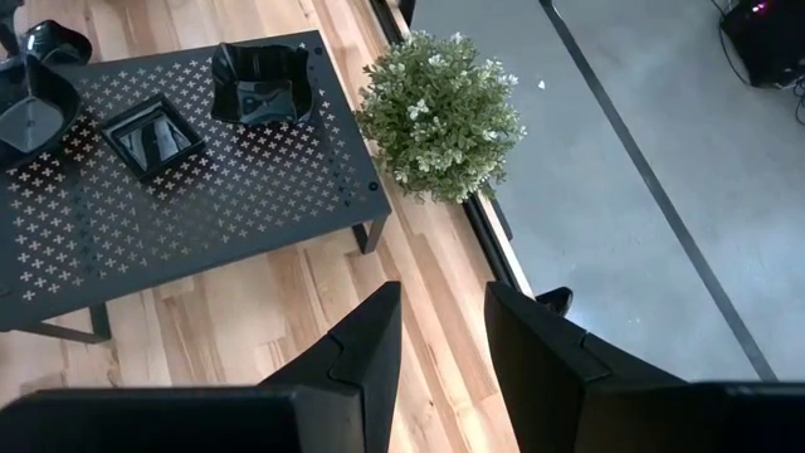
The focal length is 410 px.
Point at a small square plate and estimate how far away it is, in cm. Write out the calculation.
Pixel: (149, 134)
Opposite edges: (118, 155), (181, 118)
Span in pixels = sqrt((181 - 118)**2 + (155 - 118)**2) = 73 px
Actual span ~ 6.0 cm
Distance from the camera = focal length * actual span / span in pixels = 410 * 6.0 / 73 = 33.7 cm
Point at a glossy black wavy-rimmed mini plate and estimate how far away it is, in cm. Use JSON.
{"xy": [264, 89], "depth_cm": 41.0}
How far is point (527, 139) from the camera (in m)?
1.723
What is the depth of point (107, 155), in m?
0.358
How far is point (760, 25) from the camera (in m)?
2.097
